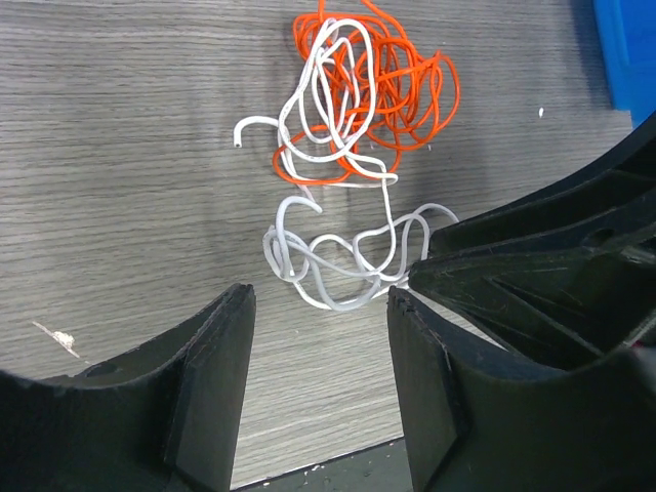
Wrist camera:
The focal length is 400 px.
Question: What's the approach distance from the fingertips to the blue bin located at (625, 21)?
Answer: About 0.143 meters along the axis.

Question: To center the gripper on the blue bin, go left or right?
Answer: My answer: right.

